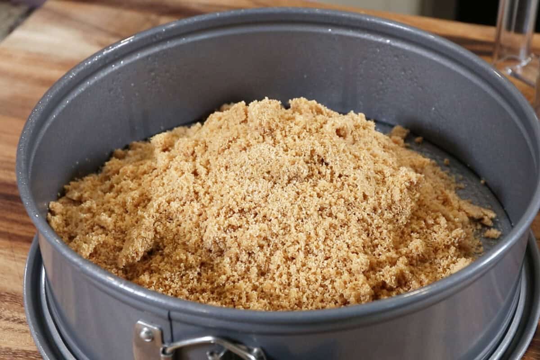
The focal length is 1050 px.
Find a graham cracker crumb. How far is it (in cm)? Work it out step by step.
Pixel: (271, 211)
Opposite edges: (51, 208), (491, 214)
Size in the image = √((491 − 51)² + (214 − 208)²) = 440 px
Physical size ≈ 20.0 cm
Depth = focal length × physical size / size in the image = 1050 × 20.0 / 440 = 47.7 cm
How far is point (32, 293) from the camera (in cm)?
48.7
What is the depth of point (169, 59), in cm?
56.0
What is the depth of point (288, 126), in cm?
50.0
